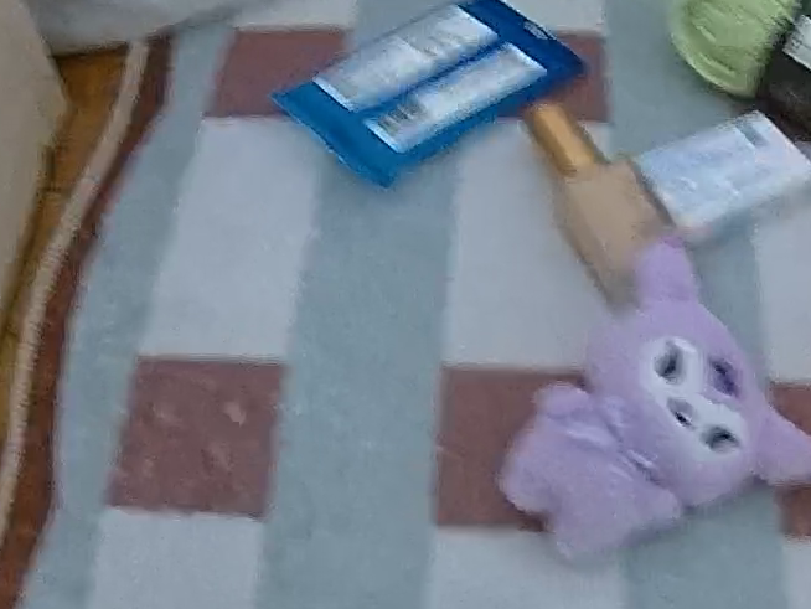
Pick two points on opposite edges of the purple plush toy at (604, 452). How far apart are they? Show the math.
Actual size ~ 10.1 cm
Edges: (521, 510), (744, 355)
Apparent size = sqrt((744 - 521)**2 + (510 - 355)**2) = 272 px
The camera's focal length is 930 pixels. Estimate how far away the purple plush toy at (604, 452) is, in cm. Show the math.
Depth = focal length * actual size / apparent size = 930 * 10.1 / 272 = 34.5 cm
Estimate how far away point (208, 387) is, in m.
0.371
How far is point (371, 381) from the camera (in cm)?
37.2
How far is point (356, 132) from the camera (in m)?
0.406
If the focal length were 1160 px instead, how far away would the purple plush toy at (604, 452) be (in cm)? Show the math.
Depth = focal length * actual size / apparent size = 1160 * 10.1 / 272 = 43.1 cm
